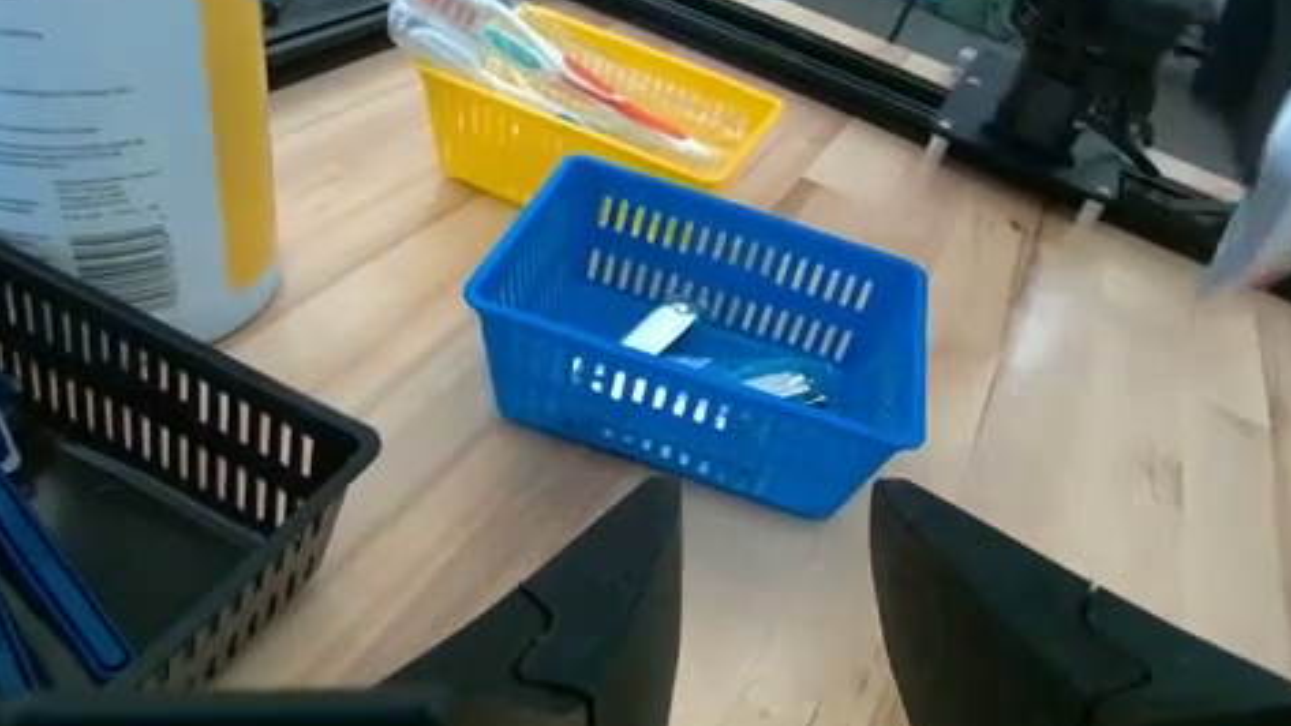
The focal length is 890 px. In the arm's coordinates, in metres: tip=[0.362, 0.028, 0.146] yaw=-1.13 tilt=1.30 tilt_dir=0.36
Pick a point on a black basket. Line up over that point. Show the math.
Black basket: at (192, 468)
Where the gripper would land: below the image
Gap right in the image: about -0.128 m
Gap up in the image: about 0.110 m
Image right, in the arm's axes = (cos(yaw), sin(yaw)) = (cos(-1.13), sin(-1.13)) = (0.427, -0.904)
Image up, in the arm's axes = (-sin(yaw), cos(yaw)) = (0.904, 0.427)
Move = gap right * image right + gap up * image up = -0.128 * (0.427, -0.904) + 0.110 * (0.904, 0.427) = (0.045, 0.163) m
Target = tip + move = (0.362, 0.028) + (0.045, 0.163) = (0.407, 0.191) m
Distance to move = sqrt(0.045^2 + 0.163^2) = 0.169 m
Lined up already (within 0.02 m)? 0.169 >= 0.02, so no
